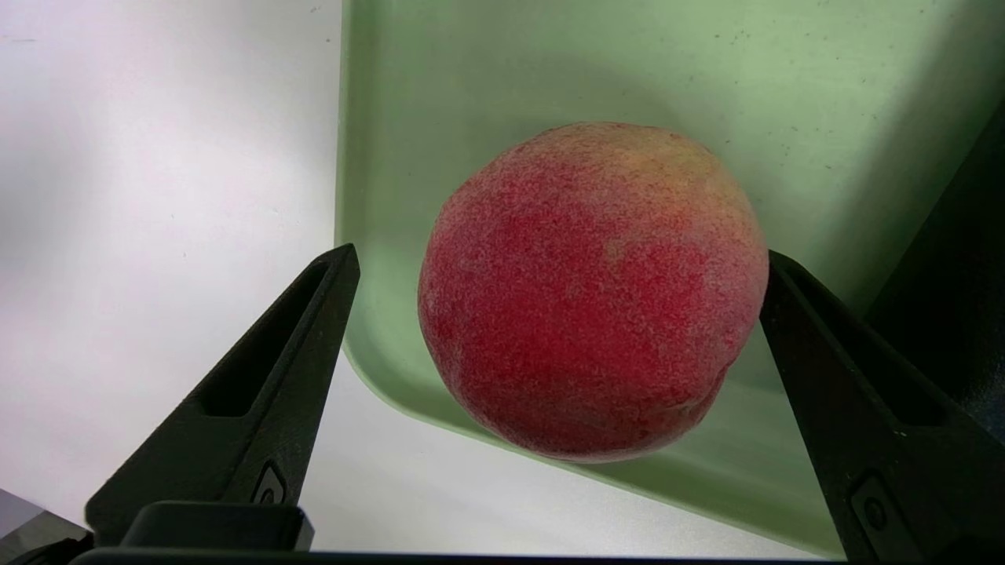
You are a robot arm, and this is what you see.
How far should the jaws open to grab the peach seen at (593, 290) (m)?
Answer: around 0.06 m
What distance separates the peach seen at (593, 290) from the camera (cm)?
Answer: around 8 cm
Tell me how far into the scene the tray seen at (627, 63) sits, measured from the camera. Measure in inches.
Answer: around 5 in
